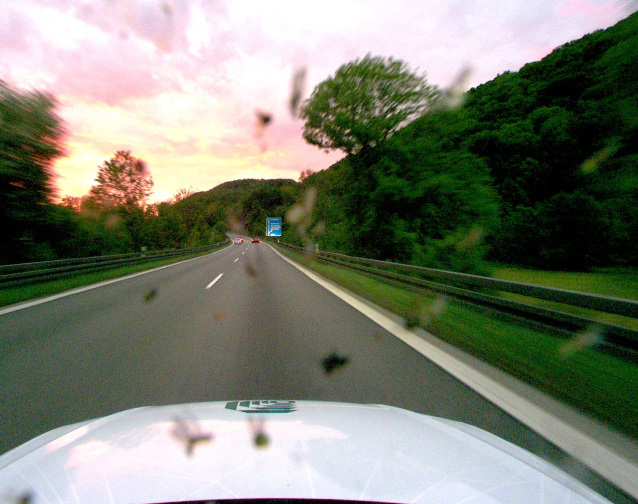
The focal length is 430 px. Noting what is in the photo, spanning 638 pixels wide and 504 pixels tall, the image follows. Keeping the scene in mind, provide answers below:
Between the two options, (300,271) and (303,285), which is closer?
(303,285)

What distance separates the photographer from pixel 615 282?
1415 centimetres

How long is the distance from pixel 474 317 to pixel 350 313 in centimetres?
285

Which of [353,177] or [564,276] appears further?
[564,276]

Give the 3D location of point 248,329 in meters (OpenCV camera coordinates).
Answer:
(-1.23, 1.30, 7.26)

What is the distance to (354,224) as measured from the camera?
4030 cm

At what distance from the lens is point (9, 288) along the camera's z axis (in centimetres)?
1019

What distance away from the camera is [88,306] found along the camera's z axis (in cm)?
947

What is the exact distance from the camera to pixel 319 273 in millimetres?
19723

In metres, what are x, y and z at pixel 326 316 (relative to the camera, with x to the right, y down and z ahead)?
(0.11, 1.25, 8.63)

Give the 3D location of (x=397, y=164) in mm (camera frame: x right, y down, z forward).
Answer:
(5505, -6279, 32102)

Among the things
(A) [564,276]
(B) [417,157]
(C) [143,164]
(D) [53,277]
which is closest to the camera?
(D) [53,277]

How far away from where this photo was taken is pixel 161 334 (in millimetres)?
6695

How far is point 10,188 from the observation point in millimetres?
17264

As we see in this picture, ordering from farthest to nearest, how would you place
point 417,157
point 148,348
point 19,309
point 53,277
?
point 417,157
point 53,277
point 19,309
point 148,348

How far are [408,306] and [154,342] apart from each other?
510cm

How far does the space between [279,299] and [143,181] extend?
1605 inches

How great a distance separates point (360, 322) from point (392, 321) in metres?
0.60

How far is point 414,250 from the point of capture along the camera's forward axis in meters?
26.3

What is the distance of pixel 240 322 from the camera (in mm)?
7815

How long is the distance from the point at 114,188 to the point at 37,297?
34.4m

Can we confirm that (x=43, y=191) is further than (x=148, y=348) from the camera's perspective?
Yes

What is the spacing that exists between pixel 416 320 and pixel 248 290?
6094 mm
